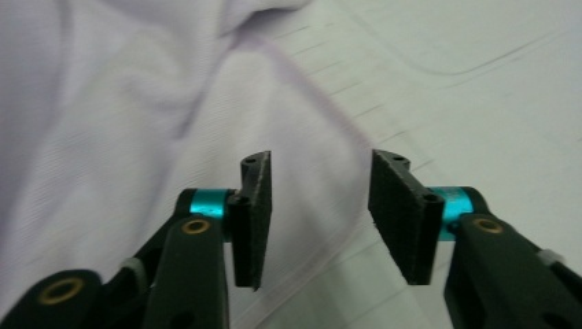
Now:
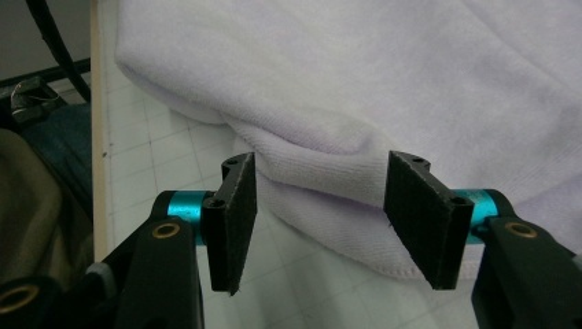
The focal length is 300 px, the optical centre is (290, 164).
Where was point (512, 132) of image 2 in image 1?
[359, 159]
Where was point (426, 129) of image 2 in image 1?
hidden
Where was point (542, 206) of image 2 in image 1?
[371, 254]
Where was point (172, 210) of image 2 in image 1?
on the gripper
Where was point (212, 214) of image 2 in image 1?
on the gripper
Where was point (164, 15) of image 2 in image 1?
out of view
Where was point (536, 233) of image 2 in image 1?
on the gripper
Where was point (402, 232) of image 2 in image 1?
on the gripper
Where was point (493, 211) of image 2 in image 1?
on the gripper
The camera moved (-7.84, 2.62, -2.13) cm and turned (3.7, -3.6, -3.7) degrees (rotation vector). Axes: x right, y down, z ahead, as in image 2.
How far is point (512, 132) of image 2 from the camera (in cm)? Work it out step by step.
Match in image 1: (359, 159)
Lens distortion: small
Without the rotation = (359, 159) rotated by (-3.7, 3.6, 3.7) degrees = (379, 184)
Parallax in x = 379 - 512 = -133 px
Pixels from centre = 379 - 290 = 89 px
Depth = (focal length * move right - pixels from centre * move ahead) / parallax = (300 * (-7.84) - 89 * (-2.13)) / (-133) = (-2352 - (-189.57)) / (-133) = -2162.43 / (-133) = 16.3 cm
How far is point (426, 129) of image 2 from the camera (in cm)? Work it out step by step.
Match in image 1: hidden, so can't triangulate
Depth: about 16.3 cm
